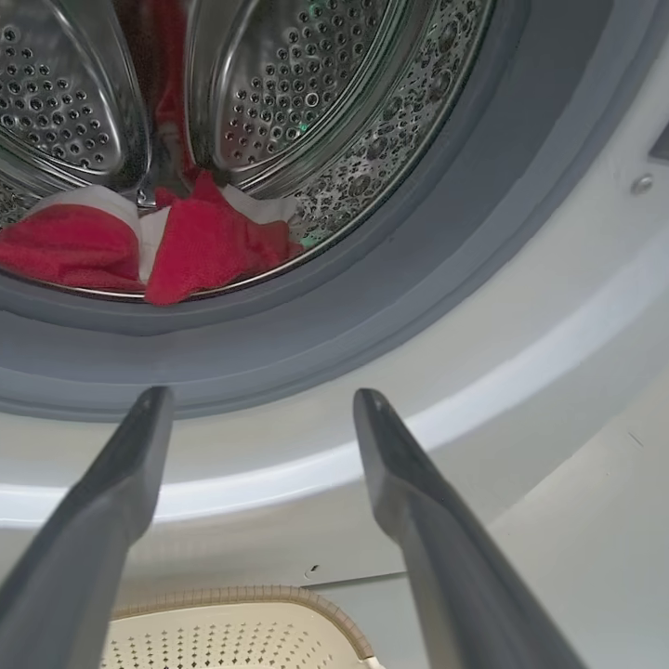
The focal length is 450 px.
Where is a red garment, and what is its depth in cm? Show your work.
Position in the image: (70, 247)
Opposite edges: (64, 285), (70, 204)
Size in pixels = sqrt((70 - 64)^2 + (285 - 204)^2) = 81 px
True size: about 4.3 cm
Depth = focal length * true size / size in pixels = 450 * 4.3 / 81 = 23.9 cm
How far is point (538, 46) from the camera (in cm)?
12.8
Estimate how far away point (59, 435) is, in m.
0.207
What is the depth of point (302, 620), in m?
0.310
